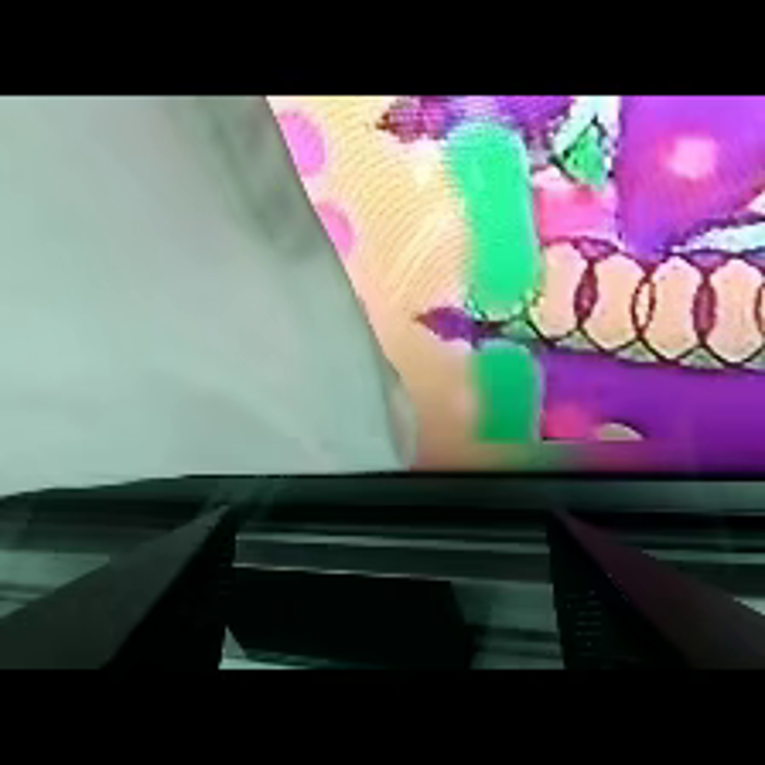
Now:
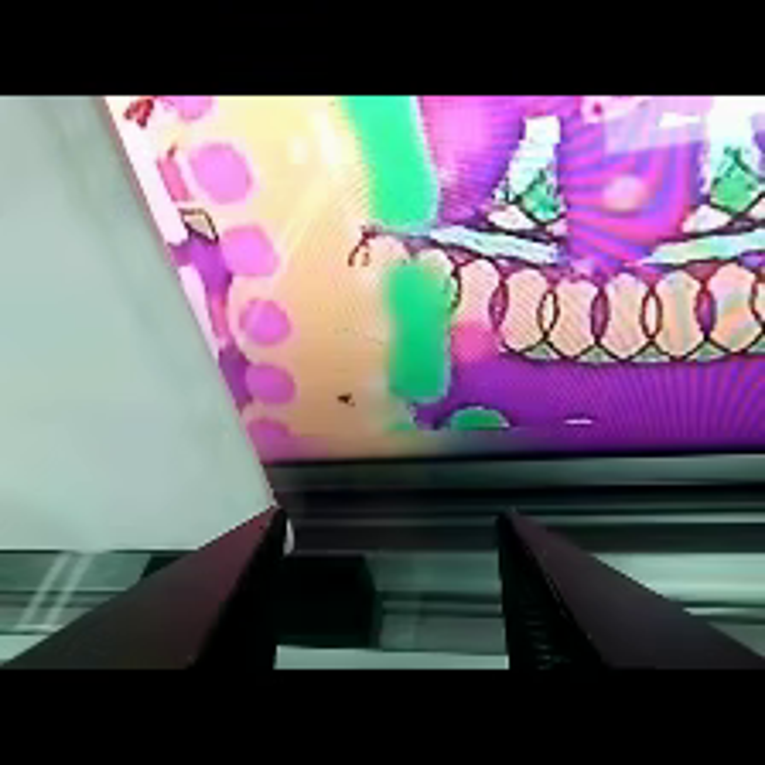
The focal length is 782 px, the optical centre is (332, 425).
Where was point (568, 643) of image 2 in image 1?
on the gripper
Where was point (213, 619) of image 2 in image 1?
on the gripper
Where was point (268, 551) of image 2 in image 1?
on the gripper
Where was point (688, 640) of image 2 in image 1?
on the gripper
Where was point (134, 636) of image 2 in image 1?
on the gripper
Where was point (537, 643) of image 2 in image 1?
on the gripper
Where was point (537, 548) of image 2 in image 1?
on the gripper
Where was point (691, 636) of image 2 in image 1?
on the gripper
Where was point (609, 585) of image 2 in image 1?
on the gripper
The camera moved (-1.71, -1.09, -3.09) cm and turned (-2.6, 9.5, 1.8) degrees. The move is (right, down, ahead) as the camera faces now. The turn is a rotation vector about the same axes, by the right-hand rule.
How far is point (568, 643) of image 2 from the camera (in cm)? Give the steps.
Match in image 1: it moves with the camera, so can't triangulate
Estimated depth: about 12.3 cm
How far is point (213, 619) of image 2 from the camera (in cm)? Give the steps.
Match in image 1: it moves with the camera, so can't triangulate
Estimated depth: about 12.0 cm
